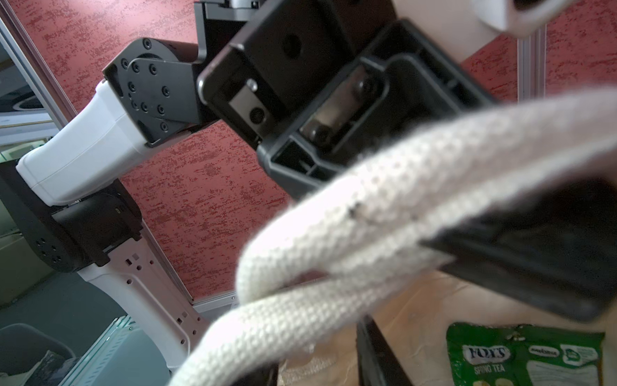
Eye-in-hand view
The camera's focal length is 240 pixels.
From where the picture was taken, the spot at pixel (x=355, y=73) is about 73mm away.
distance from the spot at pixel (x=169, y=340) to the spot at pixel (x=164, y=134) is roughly 284mm
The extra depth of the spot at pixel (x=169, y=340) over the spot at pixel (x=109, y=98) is 146mm.
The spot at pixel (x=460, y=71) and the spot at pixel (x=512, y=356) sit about 258mm from each other.
